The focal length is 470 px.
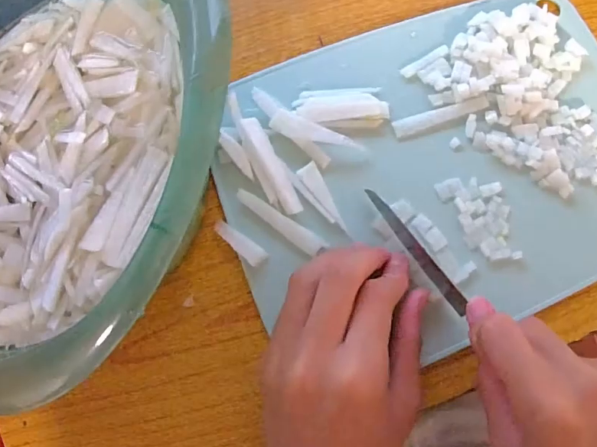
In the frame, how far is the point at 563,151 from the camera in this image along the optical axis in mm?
267

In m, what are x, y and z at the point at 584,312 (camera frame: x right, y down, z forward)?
(0.174, 0.058, 0.251)

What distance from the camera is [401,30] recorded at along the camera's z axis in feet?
1.008

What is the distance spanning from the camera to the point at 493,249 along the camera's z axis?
263 millimetres

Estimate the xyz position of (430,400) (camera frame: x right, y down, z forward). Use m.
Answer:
(0.074, 0.106, 0.258)

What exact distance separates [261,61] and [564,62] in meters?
0.217

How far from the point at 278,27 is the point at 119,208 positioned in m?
0.180

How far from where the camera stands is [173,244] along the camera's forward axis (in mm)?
200

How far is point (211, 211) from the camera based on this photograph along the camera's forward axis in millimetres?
299

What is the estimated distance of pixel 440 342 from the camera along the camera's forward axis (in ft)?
0.860

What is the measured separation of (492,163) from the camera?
274 mm

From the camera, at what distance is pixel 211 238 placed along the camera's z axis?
29.7 cm

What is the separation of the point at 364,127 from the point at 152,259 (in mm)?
163

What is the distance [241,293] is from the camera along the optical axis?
0.958ft

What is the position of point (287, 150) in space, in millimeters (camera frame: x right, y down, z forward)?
(-7, -45, 295)
